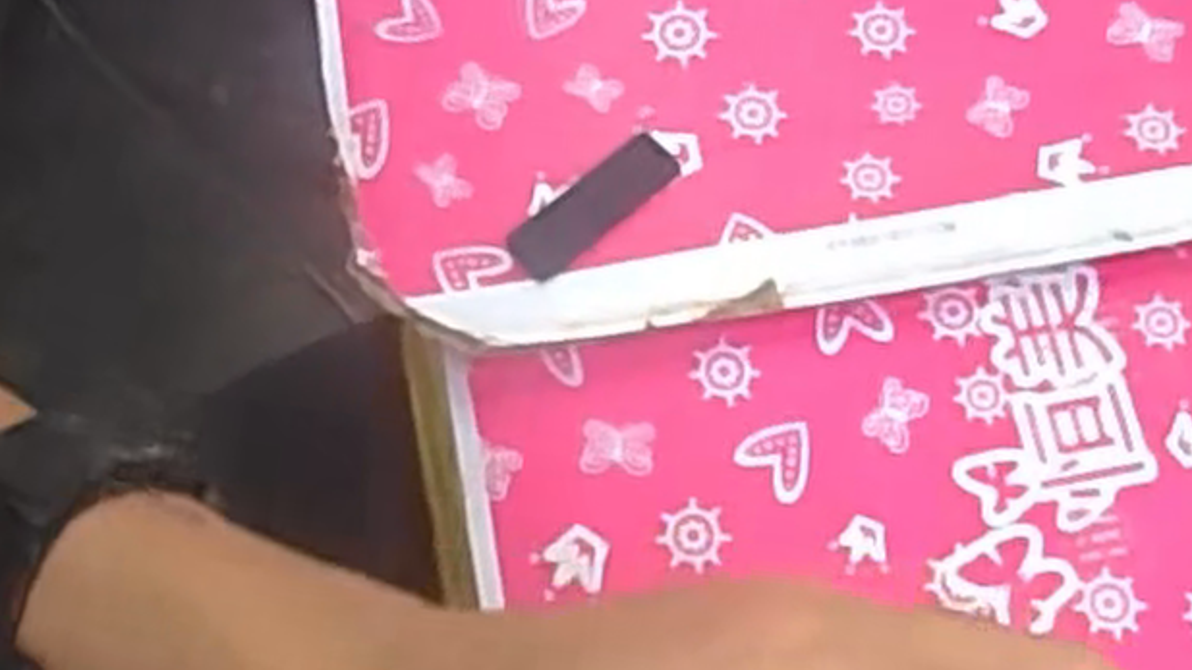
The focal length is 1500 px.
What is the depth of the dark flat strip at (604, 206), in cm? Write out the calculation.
Opposite edges: (514, 270), (674, 149)
True size ≈ 5.2 cm
Size in pixels = sqrt((674 - 514)^2 + (270 - 149)^2) = 201 px
Depth = focal length * true size / size in pixels = 1500 * 5.2 / 201 = 38.8 cm
